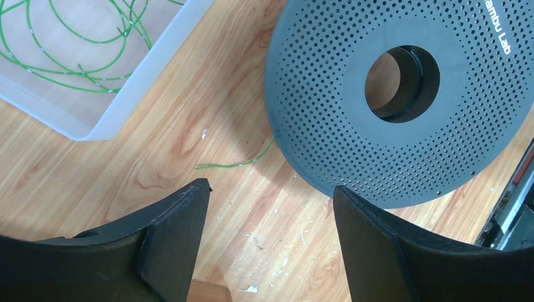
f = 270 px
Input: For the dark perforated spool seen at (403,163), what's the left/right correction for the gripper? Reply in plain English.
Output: Measured left/right from the fingertips, the dark perforated spool seen at (403,163) sits 103 millimeters right.
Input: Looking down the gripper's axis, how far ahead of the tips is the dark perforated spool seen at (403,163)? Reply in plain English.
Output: Only counting the approach direction, the dark perforated spool seen at (403,163) is forward of the fingertip plane by 51 millimeters.
